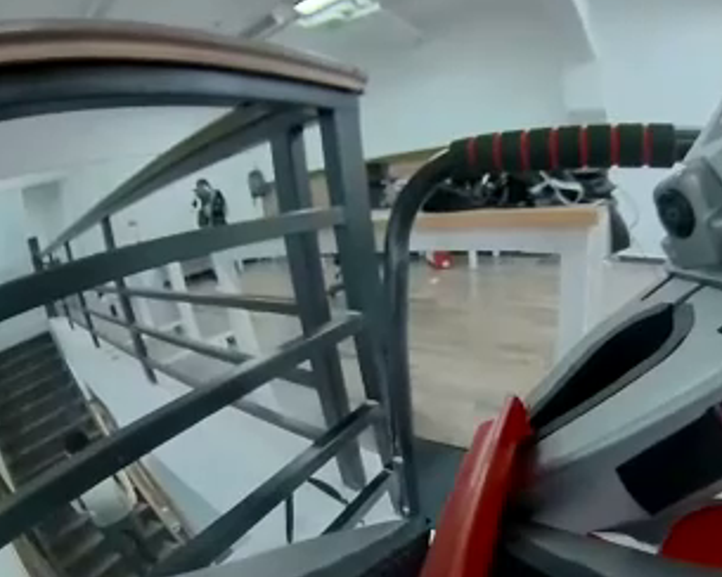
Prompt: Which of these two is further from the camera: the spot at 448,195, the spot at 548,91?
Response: the spot at 548,91

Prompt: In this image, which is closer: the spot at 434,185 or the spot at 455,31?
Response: the spot at 434,185

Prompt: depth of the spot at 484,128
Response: roughly 4.00 m

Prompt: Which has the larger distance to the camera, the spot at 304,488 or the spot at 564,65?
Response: the spot at 564,65

